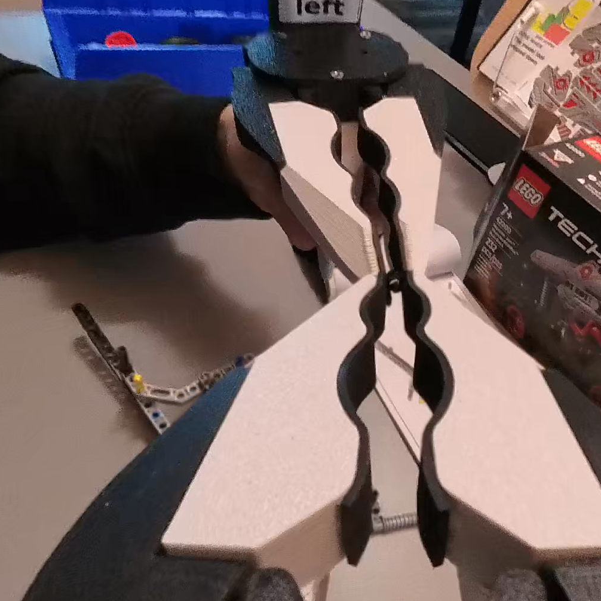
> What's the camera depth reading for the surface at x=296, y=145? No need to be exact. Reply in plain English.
It's about 19 centimetres away.
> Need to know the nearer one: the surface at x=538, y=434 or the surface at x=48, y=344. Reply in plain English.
The surface at x=538, y=434, by the look of it.
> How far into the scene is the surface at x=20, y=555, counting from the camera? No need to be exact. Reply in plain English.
28 centimetres, roughly.
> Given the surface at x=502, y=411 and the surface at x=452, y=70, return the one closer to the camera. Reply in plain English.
The surface at x=502, y=411 is closer to the camera.
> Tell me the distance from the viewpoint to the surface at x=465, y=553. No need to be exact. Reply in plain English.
Maybe 7 centimetres.
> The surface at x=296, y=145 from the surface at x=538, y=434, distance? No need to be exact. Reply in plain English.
Somewhere around 15 centimetres.
